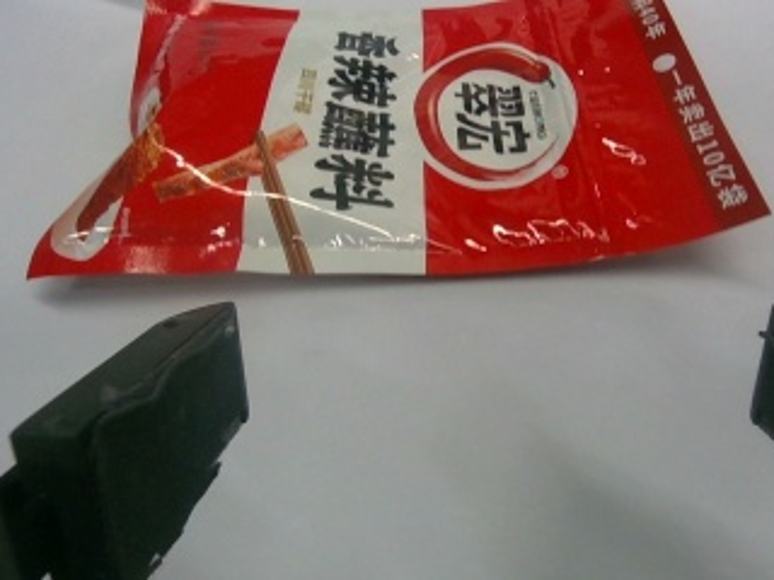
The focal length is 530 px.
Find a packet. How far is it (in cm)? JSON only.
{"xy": [484, 138], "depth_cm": 19.8}
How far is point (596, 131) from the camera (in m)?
0.189
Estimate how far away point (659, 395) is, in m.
0.146
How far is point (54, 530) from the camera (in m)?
0.056
